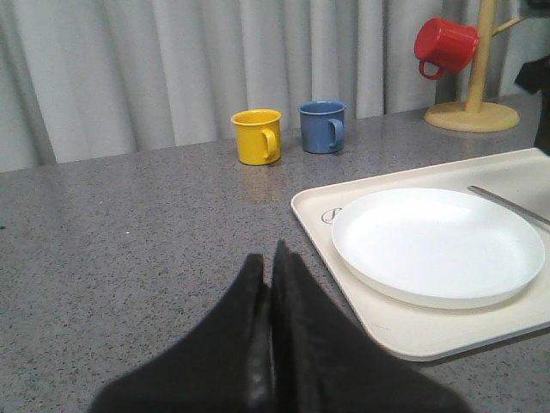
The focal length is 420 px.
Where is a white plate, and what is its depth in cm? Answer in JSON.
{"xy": [438, 249], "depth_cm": 40.5}
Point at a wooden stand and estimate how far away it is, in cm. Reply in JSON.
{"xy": [476, 115], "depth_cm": 73.1}
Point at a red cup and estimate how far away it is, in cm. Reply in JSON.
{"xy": [445, 43], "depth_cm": 65.0}
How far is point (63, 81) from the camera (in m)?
0.67
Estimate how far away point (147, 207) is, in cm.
54.4
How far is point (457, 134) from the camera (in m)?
0.69
